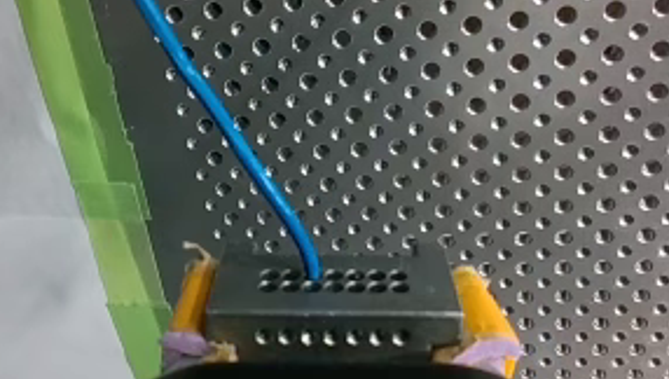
**Estimate the distance from the camera to the spot at x=232, y=169. (in cm)**
I'd say 38.5 cm.

**Relative to the camera, is the spot at x=90, y=274 nearer than the spot at x=228, y=57?**
No

**Let me know the depth of the spot at x=167, y=214. (in cm)**
40.8 cm.

**i need the depth for the spot at x=630, y=218
(in cm)**
Around 36.5 cm.

